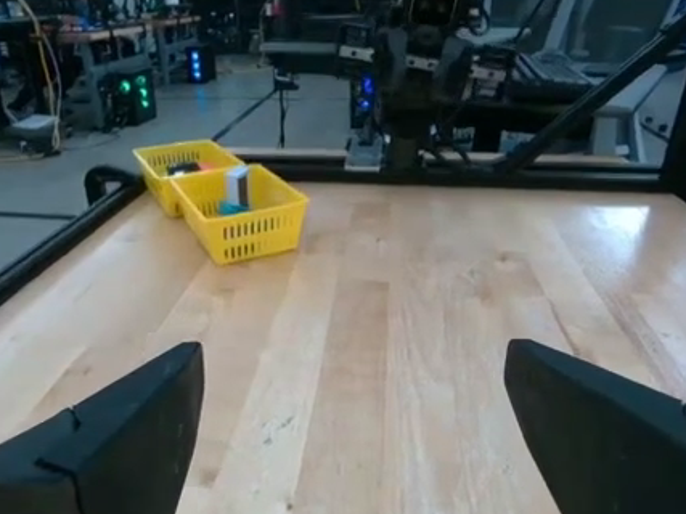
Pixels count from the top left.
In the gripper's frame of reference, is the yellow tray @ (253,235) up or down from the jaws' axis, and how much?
0.093 meters down
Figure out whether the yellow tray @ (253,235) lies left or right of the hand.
left
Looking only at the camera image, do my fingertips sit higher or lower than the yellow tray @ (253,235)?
lower
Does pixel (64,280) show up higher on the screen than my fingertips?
yes
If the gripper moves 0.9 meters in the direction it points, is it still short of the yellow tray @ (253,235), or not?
no
